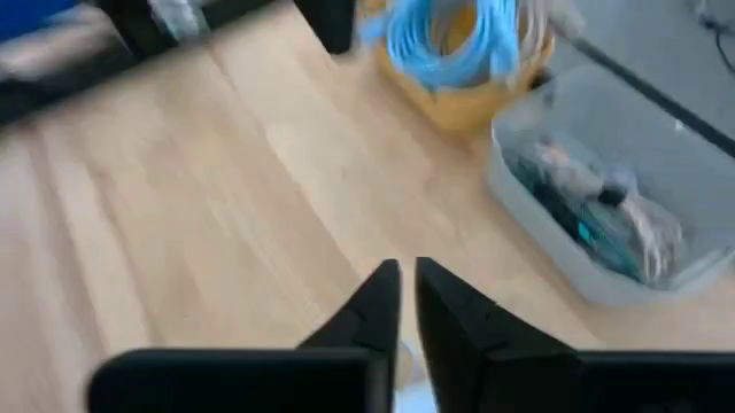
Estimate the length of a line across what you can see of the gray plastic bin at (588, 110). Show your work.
Real size ≈ 20.9 cm
Opposite edges: (538, 90), (705, 283)
Apparent size = sqrt((705 - 538)^2 + (283 - 90)^2) = 255 px
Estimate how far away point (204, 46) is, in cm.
54.9
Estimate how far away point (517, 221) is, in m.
0.381
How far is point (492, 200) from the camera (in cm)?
39.5
